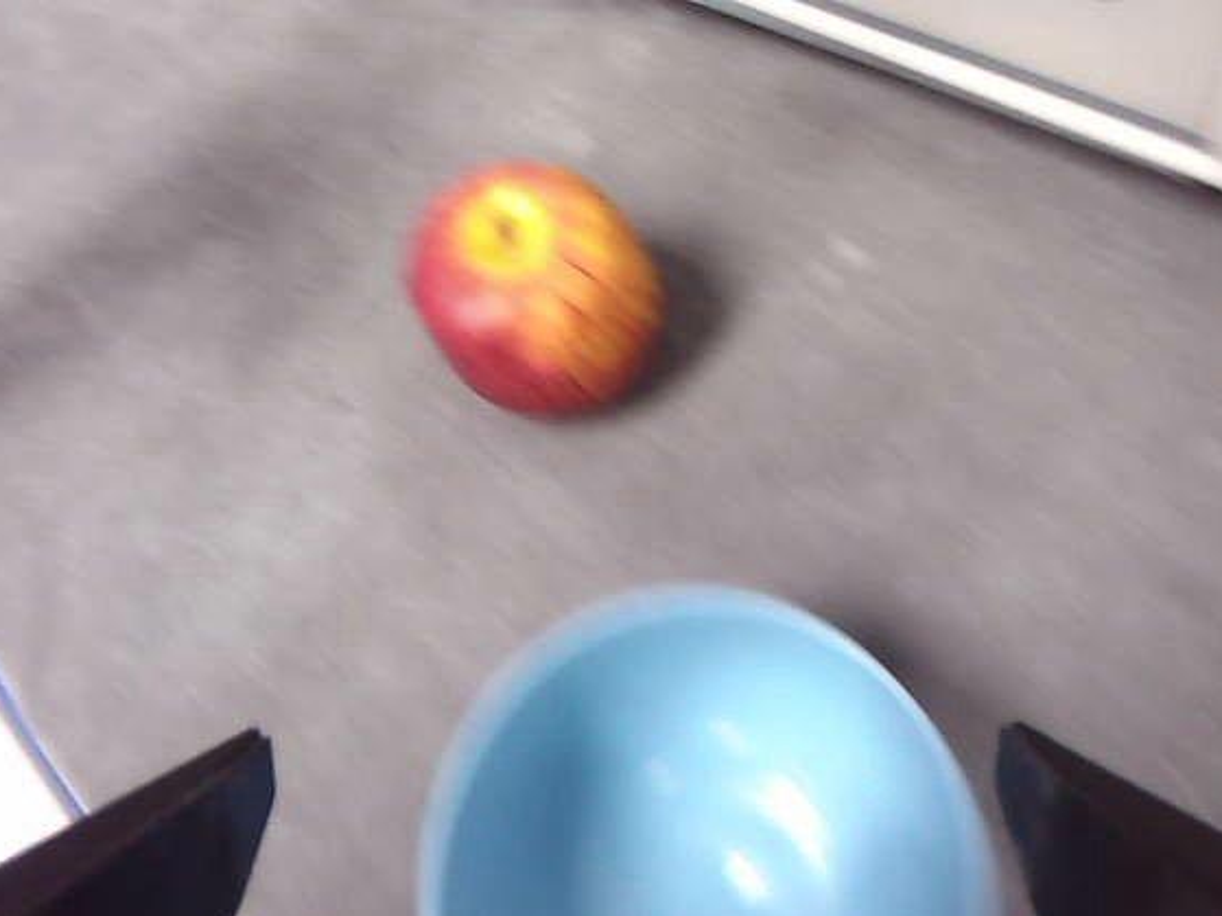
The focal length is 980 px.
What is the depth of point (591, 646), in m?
0.242
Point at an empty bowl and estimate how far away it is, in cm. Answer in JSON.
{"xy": [709, 834], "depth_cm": 26.1}
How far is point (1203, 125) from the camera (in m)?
0.263
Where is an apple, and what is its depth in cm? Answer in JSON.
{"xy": [536, 287], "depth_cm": 28.6}
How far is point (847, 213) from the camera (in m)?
0.335
